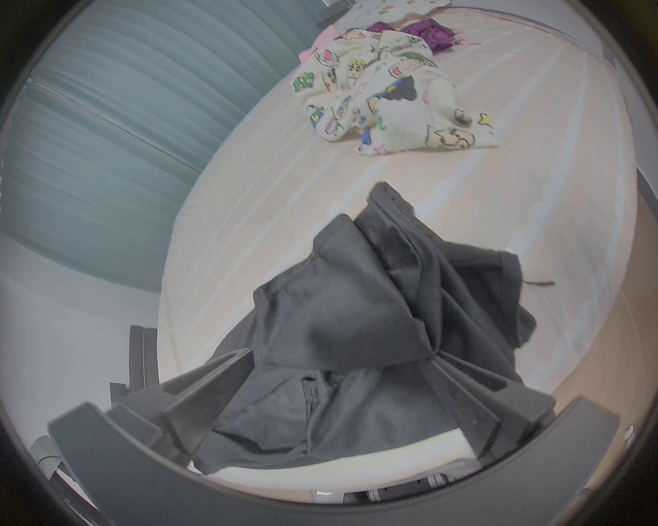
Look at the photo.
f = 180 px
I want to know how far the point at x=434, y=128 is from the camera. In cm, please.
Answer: Roughly 12.6 cm.
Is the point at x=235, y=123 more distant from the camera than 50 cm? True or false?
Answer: true
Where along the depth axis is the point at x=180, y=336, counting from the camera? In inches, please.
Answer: The point at x=180, y=336 sits about 14.4 in away.
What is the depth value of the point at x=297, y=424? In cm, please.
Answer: The camera is 12.1 cm from the point at x=297, y=424.
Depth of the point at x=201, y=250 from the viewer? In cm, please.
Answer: About 40.7 cm.
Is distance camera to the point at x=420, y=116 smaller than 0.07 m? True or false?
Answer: false
